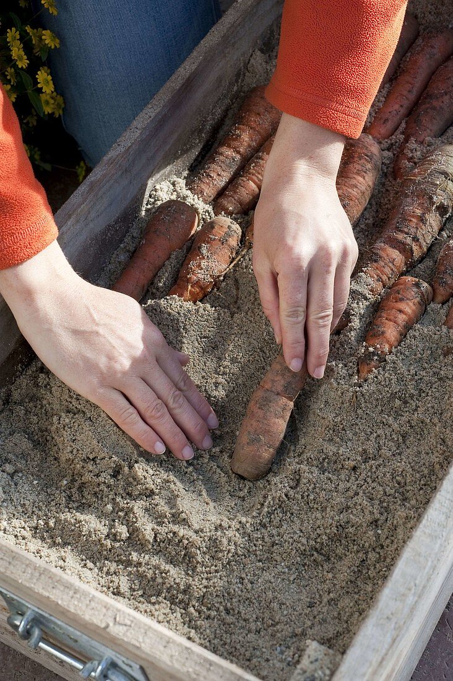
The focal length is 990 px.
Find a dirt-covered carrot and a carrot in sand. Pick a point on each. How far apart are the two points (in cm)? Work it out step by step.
Dirt-covered carrot: pixel (266, 420), depth ≈ 76.0 cm
Carrot in sand: pixel (237, 145), depth ≈ 93.6 cm
Gap across the image ≈ 24.6 cm
Depth gap = 93.6 - 76.0 = 17.6 cm
Straight-line distance = sqrt(gap across the image^2 + depth gap^2) = sqrt(24.6^2 + 17.6^2) = 30.2 cm
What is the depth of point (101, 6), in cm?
97.9
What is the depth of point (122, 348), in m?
0.754
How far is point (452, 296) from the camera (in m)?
0.822
